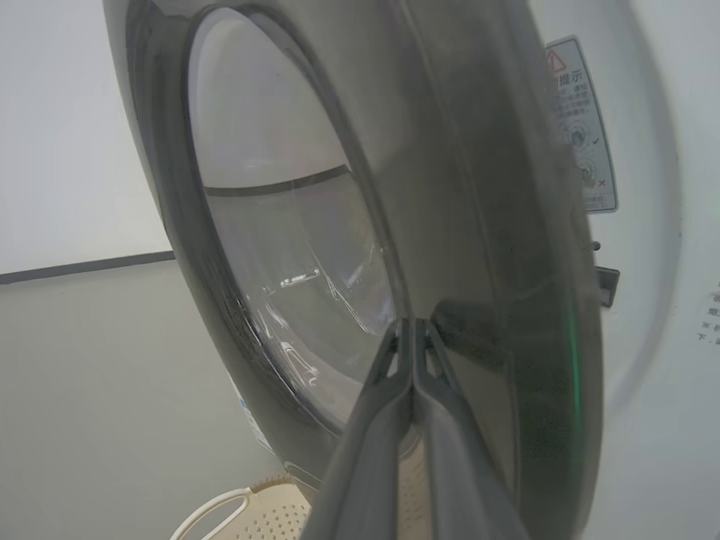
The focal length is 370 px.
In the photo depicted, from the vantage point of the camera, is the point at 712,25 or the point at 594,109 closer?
the point at 712,25

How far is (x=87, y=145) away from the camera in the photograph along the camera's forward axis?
1326 millimetres

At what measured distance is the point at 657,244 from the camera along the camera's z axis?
0.155m

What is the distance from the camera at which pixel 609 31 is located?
0.143 metres

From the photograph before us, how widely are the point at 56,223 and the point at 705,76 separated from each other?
5.484 feet

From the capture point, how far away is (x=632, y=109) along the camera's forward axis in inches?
5.76

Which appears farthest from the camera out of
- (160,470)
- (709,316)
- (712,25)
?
(160,470)

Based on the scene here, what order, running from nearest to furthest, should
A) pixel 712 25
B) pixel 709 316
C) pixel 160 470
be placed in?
pixel 712 25
pixel 709 316
pixel 160 470

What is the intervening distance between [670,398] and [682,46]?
0.156m

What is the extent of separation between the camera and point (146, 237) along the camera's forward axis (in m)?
1.484

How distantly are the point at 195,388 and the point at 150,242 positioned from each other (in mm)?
812

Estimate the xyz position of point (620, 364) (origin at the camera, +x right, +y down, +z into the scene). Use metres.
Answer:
(0.143, 0.051, 0.182)

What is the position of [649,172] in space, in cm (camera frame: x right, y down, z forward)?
(12.6, -4.3, 14.9)

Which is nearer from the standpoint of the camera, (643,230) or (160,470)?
(643,230)

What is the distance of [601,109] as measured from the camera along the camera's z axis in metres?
0.155

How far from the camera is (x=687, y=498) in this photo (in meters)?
0.163

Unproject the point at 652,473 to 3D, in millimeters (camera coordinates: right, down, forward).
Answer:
(161, 112, 173)

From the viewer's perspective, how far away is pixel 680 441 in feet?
0.520

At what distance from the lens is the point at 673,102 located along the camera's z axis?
0.133 m

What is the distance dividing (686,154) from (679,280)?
0.183 ft

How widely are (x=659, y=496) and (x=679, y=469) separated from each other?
26 millimetres

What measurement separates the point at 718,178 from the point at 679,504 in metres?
0.173
